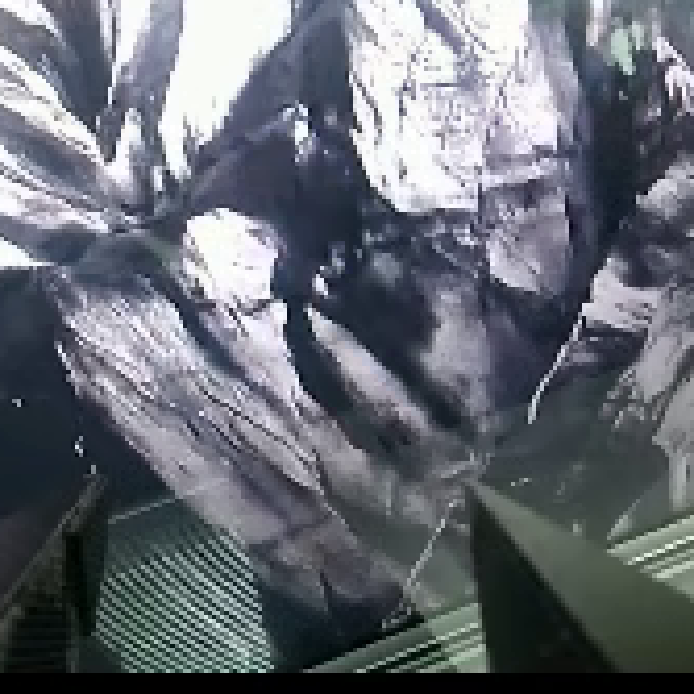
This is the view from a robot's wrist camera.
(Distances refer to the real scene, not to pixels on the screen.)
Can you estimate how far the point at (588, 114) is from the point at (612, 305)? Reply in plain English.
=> Somewhere around 2.8 inches.
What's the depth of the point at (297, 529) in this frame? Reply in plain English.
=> I'd estimate 13.4 inches.
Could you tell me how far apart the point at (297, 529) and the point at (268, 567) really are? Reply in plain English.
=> Around 0.7 inches.
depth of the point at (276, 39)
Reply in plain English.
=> It's 10.1 inches away.
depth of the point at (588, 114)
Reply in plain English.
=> 11.9 inches, roughly.
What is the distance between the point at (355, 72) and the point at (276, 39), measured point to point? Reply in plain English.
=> It's about 1.0 inches.
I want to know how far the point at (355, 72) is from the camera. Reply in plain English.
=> Depth: 10.6 inches.
